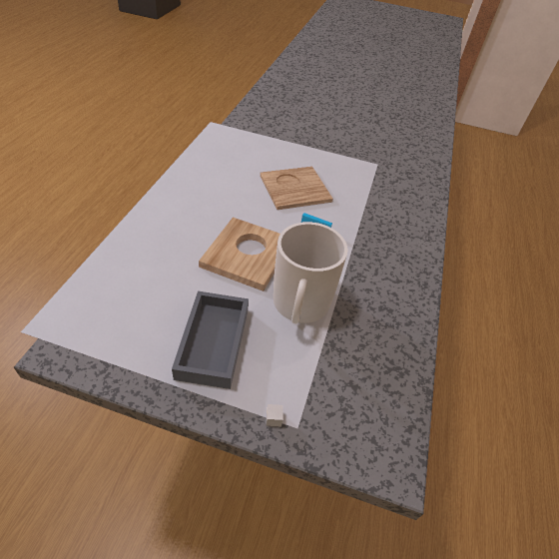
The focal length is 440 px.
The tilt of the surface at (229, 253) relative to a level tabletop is 0°.
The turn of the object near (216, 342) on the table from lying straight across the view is 83°.
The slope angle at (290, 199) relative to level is 2°.
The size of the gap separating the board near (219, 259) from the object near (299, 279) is 0.5 inches.
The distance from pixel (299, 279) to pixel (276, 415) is 6.6 inches.
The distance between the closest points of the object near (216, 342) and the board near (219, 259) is 1.7 inches.
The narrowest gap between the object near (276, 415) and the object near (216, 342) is 2.1 inches.
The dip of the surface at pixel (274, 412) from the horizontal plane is 0°.
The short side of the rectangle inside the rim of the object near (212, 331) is 2.4 inches.
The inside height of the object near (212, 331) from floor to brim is 0.8 inches.
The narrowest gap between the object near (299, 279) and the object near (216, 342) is 1.5 inches.
